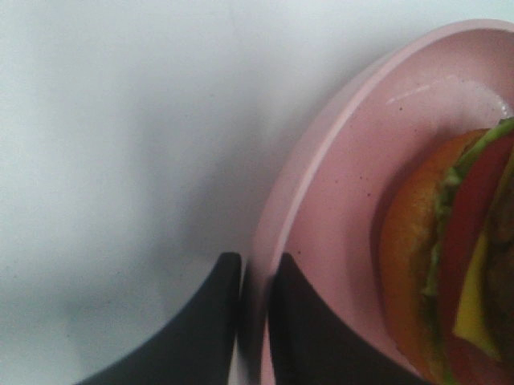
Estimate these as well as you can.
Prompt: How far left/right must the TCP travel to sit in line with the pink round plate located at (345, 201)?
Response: right 3.2 centimetres

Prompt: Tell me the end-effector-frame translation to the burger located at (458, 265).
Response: right 6.0 centimetres, then up 0.4 centimetres, then forward 0.2 centimetres

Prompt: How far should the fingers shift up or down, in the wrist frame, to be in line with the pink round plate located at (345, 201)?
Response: up 1.4 centimetres

